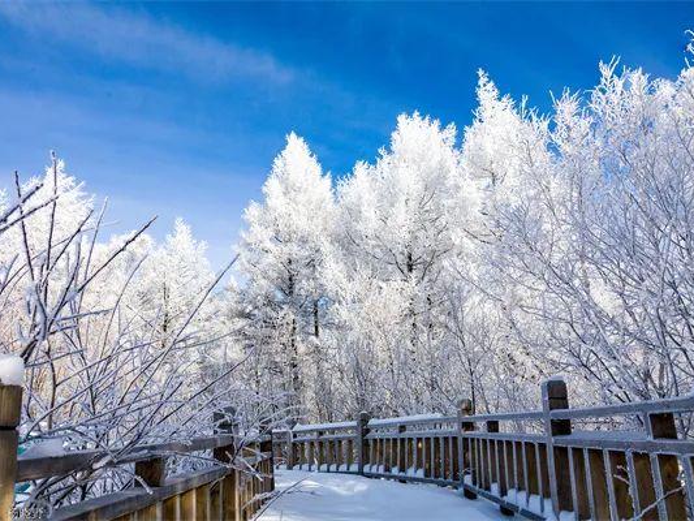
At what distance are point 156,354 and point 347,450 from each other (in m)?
9.57

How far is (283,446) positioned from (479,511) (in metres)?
8.69

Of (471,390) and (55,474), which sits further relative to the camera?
(471,390)

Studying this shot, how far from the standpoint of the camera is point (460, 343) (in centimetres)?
1155

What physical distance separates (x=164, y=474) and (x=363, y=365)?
460 inches

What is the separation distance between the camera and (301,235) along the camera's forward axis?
2109 cm

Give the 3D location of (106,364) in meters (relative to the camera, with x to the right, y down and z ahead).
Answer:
(-0.95, 0.41, 2.29)

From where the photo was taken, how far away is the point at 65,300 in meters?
1.66

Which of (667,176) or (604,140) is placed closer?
(667,176)

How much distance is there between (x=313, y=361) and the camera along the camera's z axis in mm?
18137

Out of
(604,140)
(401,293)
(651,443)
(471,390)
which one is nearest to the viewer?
(651,443)

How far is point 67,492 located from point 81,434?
0.69 ft

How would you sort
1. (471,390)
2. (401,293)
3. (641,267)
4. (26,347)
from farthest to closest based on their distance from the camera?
(401,293) > (471,390) > (641,267) > (26,347)

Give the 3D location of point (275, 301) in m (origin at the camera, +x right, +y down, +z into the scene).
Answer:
(-2.53, 1.45, 20.44)

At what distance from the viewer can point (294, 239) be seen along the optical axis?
69.2 ft

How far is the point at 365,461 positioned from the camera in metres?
10.5

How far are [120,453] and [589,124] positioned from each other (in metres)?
5.01

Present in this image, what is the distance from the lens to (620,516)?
11.1 ft

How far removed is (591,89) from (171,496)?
16.0ft

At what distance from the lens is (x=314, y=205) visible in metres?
22.0

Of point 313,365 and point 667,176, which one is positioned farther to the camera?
point 313,365

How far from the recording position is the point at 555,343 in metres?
5.37

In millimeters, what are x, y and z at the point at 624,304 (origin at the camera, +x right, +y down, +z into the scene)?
(2233, 351, 4581)
